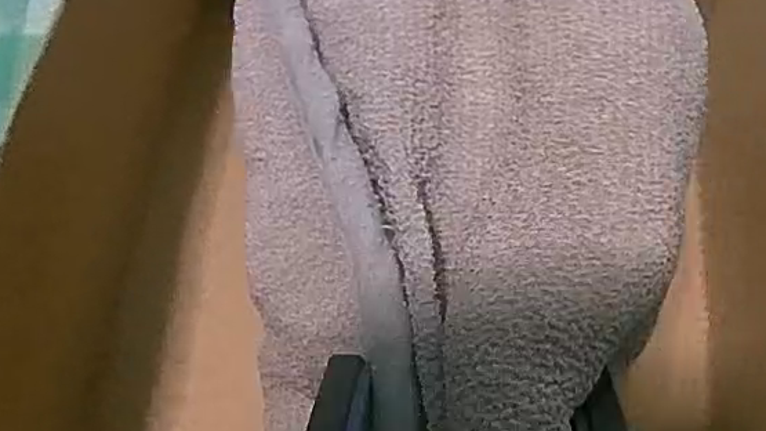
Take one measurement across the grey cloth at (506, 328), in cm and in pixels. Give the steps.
True span ≈ 5.5 cm
Edge pixels: (262, 324), (648, 331)
Span in the image = √((648 − 262)² + (331 − 324)²) = 386 px
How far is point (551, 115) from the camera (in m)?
0.13
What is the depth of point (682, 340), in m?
0.31
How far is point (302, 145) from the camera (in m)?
0.13
